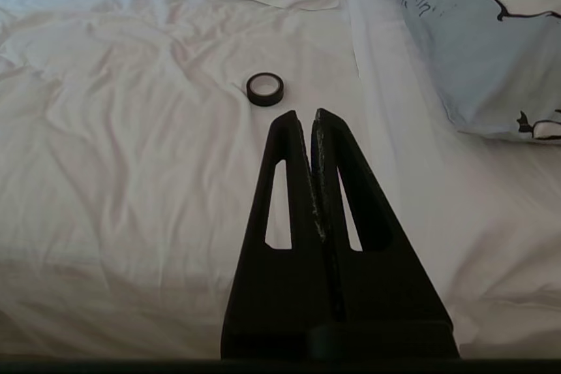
The small black tape roll is roughly 6 centimeters across.
